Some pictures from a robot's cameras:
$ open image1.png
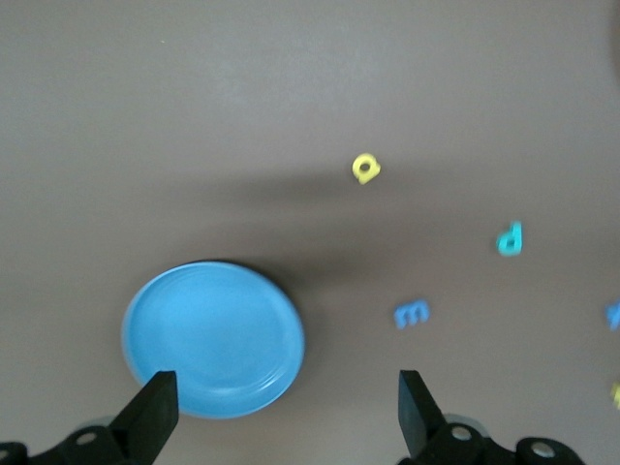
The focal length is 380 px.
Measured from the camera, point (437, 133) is 14.9 in away.
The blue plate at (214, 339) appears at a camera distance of 17.2 in.
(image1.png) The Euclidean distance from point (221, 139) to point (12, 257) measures 10.6 in.
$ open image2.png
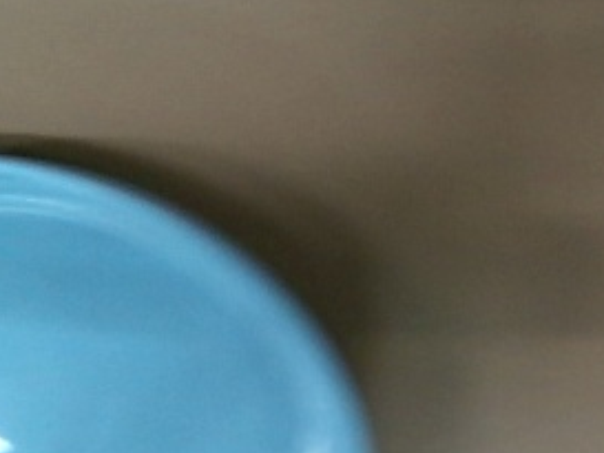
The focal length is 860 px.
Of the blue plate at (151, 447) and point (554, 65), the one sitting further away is the blue plate at (151, 447).
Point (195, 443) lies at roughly 11.2 in from the camera.
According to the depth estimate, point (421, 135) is 8.8 in from the camera.
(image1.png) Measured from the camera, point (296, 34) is 13.8 in away.
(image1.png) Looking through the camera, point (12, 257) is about 16.1 in away.
